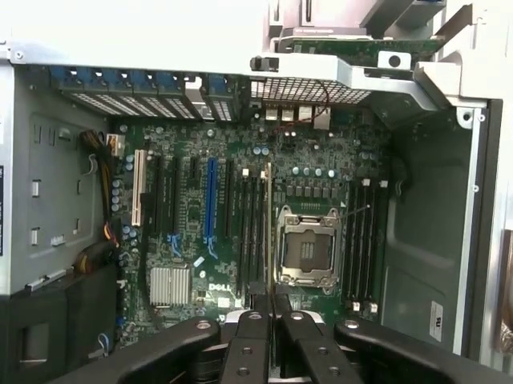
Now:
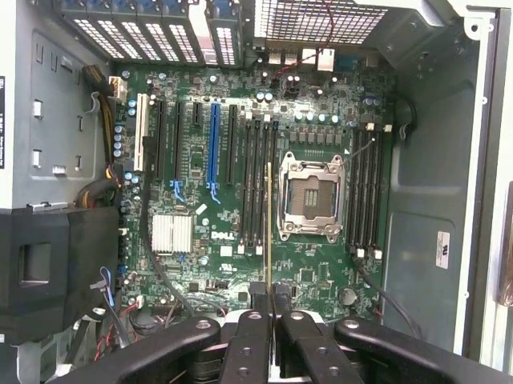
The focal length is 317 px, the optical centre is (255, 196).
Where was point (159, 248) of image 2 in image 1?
[157, 300]
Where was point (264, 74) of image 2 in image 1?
[261, 129]
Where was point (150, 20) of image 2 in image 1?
[146, 95]
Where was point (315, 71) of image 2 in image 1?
[311, 128]
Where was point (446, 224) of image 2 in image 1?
[440, 296]
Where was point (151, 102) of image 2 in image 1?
[149, 158]
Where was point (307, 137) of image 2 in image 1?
[303, 191]
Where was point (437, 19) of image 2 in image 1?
[430, 103]
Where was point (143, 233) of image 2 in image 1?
[142, 284]
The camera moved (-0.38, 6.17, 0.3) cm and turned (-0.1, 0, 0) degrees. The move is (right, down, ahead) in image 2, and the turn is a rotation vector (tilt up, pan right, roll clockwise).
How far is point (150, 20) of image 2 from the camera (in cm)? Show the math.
Match in image 1: (146, 95)
Lens distortion: small
With the camera's turn undone = (146, 95) rotated by (0.1, 0, 0) degrees = (146, 94)
Shift in y = 94 − 20 = 74 px
Pixels from centre = 94 − 196 = -102 px
Depth = (focal length × move down − pixels from centre × move ahead) ÷ shift = (317 × 6.17 − (-102) × 0.3) ÷ 74 = (1955.89 − (-30.6)) ÷ 74 = 1986.49 ÷ 74 = 26.8 cm
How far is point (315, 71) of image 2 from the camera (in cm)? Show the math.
Match in image 1: (311, 128)
Lens distortion: small
With the camera's turn undone = (311, 128) rotated by (0.1, 0, 0) degrees = (311, 127)
Shift in y = 127 − 71 = 56 px
Pixels from centre = 127 − 196 = -69 px
Depth = (focal length × move down − pixels from centre × move ahead) ÷ shift = (317 × 6.17 − (-69) × 0.3) ÷ 56 = (1955.89 − (-20.7)) ÷ 56 = 1976.59 ÷ 56 = 35.3 cm
